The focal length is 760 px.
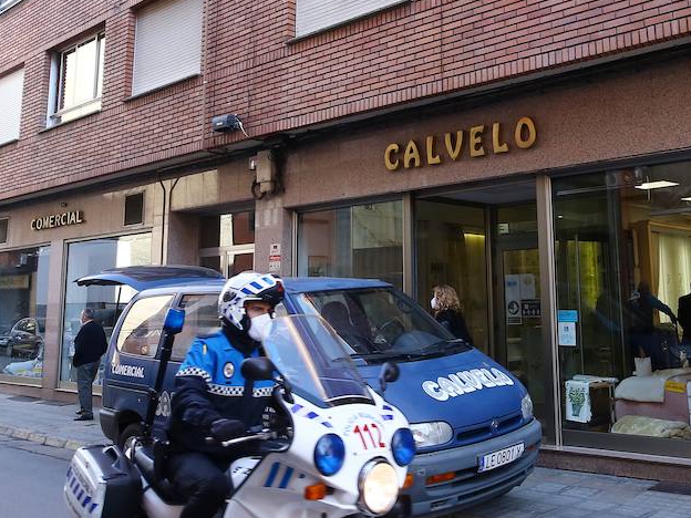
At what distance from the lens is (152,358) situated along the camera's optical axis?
744 centimetres

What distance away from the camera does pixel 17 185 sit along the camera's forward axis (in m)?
16.7

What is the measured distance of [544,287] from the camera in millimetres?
8146

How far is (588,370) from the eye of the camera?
25.8 feet

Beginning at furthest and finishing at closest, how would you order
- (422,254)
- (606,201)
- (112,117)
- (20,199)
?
1. (20,199)
2. (112,117)
3. (422,254)
4. (606,201)

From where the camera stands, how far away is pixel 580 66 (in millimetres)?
7294

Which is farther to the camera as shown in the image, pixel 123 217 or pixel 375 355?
pixel 123 217

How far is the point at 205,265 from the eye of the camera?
13219 millimetres

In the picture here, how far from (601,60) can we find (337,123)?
375 cm

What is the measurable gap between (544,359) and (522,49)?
10.8 ft

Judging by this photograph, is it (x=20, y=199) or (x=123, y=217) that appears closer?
(x=123, y=217)

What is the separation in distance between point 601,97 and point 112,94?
9.62 meters

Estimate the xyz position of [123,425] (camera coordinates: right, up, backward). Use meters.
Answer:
(-2.10, -1.58, -7.70)

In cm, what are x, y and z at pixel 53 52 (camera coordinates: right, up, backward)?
(-604, 436, -1638)

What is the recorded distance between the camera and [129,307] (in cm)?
803

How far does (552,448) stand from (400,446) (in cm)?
538

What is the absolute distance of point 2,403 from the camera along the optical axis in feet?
50.2

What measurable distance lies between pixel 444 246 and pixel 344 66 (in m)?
2.57

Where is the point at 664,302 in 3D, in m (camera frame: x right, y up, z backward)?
(3.21, -0.43, -7.39)

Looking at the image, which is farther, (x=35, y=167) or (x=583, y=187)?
(x=35, y=167)

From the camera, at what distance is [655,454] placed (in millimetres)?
7083

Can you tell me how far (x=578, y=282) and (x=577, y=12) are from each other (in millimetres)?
2794

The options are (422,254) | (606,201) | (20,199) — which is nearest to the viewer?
(606,201)
